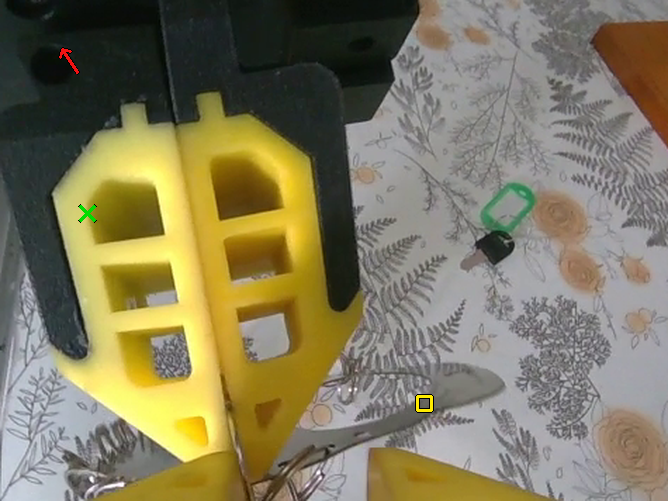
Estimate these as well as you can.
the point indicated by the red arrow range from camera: 8 cm.
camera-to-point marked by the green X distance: 8 cm.
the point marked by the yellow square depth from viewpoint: 28 cm.
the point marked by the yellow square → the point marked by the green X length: 23 cm.
